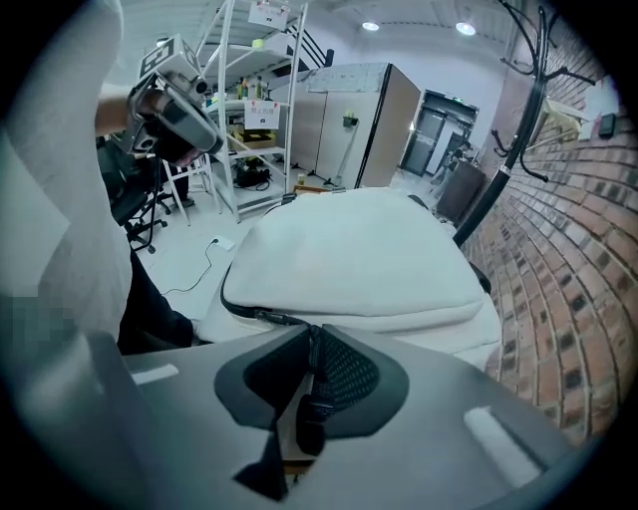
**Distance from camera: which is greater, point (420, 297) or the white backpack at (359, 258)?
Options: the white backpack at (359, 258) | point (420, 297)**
the white backpack at (359, 258)

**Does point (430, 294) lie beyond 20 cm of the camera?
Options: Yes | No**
No

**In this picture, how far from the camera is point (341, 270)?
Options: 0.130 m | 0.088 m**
0.130 m

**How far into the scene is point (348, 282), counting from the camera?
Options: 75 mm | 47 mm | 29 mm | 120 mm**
120 mm

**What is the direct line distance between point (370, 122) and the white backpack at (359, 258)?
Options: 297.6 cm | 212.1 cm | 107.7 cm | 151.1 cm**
212.1 cm

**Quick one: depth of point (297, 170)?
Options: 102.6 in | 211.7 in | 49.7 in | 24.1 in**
102.6 in

